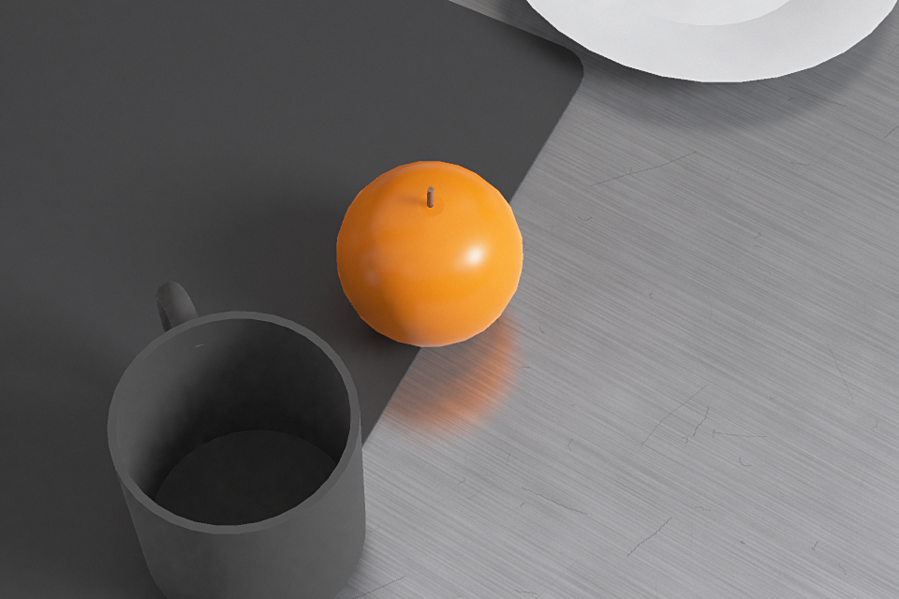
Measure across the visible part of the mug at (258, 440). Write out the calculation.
Physical size ≈ 8.3 cm
Opposite edges: (108, 440), (361, 440)
Apparent size = 361 - 108 = 253 px
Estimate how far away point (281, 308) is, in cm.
69.5
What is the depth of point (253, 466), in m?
0.653
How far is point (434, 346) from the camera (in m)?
0.690
